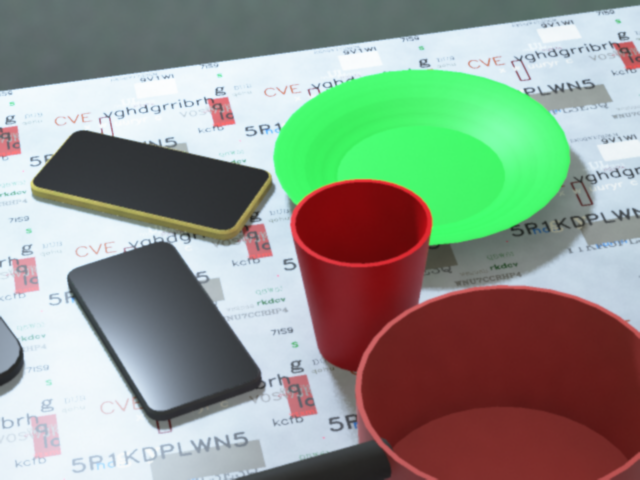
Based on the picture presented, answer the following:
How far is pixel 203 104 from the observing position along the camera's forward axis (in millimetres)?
1472

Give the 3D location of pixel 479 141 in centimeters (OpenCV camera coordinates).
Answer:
(11.3, -7.0, 141.8)

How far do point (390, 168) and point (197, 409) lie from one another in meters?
0.27

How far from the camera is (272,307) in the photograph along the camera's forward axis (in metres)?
1.29

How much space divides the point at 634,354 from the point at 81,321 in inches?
14.47

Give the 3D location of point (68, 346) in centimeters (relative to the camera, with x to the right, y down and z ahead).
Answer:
(-15.9, 6.7, 126.7)

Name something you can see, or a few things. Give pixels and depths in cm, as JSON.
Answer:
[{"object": "plate", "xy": [430, 147], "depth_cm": 141.4}]

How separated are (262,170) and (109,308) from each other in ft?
0.56

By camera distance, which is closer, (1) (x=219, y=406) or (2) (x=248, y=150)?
(1) (x=219, y=406)

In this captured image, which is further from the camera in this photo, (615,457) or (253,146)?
(253,146)

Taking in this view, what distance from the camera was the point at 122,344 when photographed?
1.25 metres

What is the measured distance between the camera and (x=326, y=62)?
1510 mm

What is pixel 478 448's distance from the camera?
3.866 feet

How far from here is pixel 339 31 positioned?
5.843 ft

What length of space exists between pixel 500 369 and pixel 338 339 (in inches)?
4.06

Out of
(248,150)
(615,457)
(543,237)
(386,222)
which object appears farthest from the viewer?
(248,150)

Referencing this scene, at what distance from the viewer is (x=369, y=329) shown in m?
1.21

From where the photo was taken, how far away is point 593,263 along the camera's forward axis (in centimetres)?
131.4
